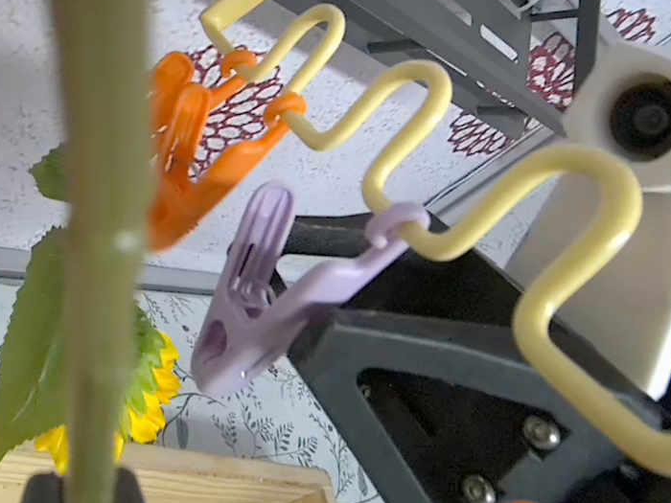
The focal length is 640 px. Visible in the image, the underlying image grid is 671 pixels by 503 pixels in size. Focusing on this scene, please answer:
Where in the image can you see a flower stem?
(97, 190)

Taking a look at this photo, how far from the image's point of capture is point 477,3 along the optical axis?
0.488 meters

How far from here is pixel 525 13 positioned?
561 mm

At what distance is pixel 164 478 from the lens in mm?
494

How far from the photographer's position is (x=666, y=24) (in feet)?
2.597

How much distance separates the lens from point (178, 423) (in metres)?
0.577

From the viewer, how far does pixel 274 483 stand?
579mm

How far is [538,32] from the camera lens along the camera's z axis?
1.910 feet

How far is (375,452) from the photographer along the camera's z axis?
171mm
